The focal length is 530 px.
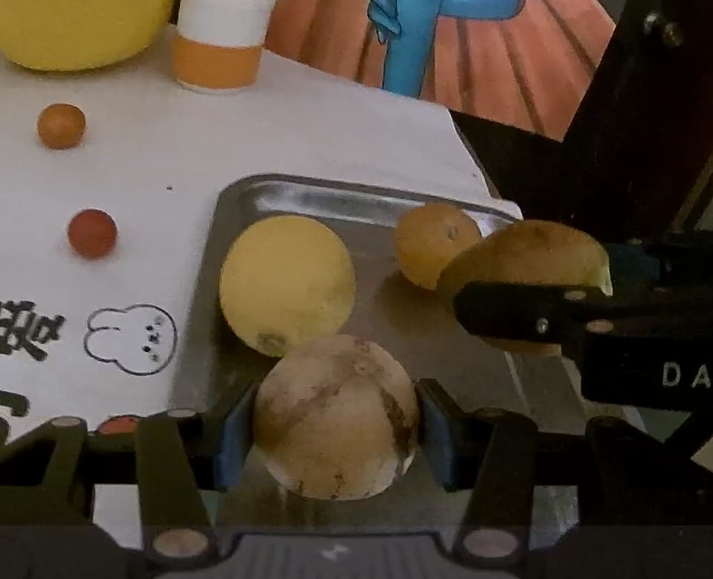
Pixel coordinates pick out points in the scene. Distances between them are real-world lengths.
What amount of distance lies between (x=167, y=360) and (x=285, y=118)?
0.267 metres

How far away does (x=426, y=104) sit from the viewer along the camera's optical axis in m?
0.532

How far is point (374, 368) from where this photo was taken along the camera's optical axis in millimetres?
128

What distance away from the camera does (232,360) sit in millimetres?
209

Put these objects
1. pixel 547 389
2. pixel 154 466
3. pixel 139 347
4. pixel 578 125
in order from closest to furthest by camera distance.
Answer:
pixel 154 466 < pixel 139 347 < pixel 547 389 < pixel 578 125

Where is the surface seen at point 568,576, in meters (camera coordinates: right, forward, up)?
(0.025, 0.052, -0.034)

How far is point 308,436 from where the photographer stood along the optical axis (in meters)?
0.119

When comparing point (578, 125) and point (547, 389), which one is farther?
point (578, 125)

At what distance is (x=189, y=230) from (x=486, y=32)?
659 mm

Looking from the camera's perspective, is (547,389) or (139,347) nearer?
(139,347)

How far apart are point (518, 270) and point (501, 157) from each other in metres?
0.779

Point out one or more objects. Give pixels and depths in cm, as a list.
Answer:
- worktop (161, 166): 30.9 cm
- yellow bowl (75, 16): 31.4 cm
- metal tray (367, 194): 31.8 cm
- orange-and-white cup (225, 27): 37.2 cm

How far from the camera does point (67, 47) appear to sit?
1.100 ft

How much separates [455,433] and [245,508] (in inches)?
3.73

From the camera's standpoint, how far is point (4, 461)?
0.073 m

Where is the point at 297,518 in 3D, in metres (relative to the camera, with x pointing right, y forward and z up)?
(-0.020, 0.169, -0.079)

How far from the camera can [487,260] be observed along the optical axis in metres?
0.183

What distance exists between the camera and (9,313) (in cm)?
19.1
